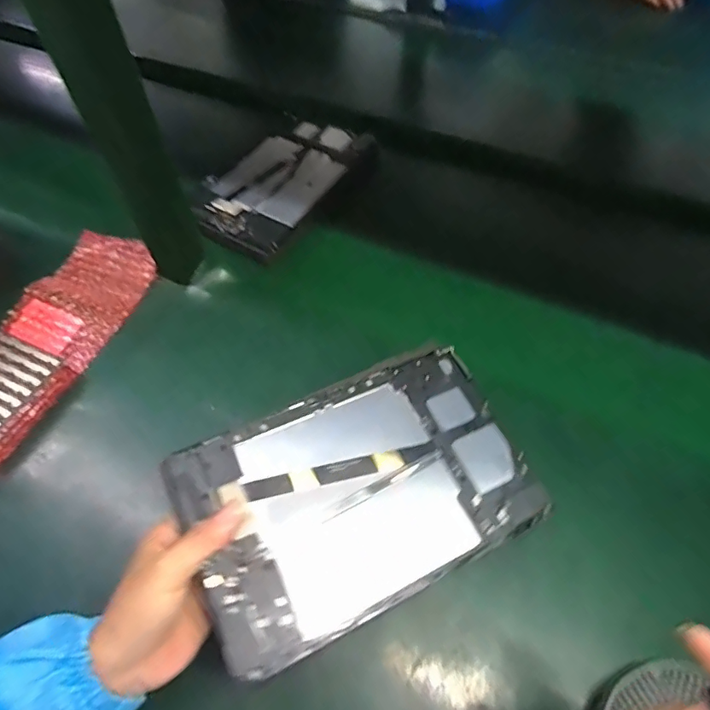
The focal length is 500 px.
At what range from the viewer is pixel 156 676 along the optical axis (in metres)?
0.312

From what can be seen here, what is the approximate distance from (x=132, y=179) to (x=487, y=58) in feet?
2.167

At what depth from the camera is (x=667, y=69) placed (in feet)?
2.825

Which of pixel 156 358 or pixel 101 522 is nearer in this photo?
pixel 101 522

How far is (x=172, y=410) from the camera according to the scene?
1.551ft

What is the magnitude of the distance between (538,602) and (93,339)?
470mm

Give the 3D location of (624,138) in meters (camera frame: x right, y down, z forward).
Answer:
(0.489, -0.394, 0.907)

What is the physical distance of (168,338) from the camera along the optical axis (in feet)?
1.660

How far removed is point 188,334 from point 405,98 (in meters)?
0.643

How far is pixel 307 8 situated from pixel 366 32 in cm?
16.5

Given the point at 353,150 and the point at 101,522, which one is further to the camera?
the point at 353,150

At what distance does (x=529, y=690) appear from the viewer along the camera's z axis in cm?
34.9

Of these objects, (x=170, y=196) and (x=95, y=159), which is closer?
(x=95, y=159)

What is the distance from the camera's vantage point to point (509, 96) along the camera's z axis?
2.941 feet

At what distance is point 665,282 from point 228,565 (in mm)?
529

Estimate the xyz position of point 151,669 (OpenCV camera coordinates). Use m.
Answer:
(-0.124, 0.191, 0.308)

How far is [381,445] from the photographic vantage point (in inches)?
14.65

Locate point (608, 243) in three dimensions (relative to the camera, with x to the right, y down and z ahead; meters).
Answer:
(0.301, -0.133, 0.596)

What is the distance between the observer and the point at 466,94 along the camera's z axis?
89.6cm

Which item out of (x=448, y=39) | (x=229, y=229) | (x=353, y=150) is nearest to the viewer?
(x=229, y=229)

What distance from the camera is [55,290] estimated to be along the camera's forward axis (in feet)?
1.750

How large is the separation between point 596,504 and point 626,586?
6.4 cm

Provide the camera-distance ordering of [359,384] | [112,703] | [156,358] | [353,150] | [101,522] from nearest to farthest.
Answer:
1. [112,703]
2. [359,384]
3. [101,522]
4. [156,358]
5. [353,150]
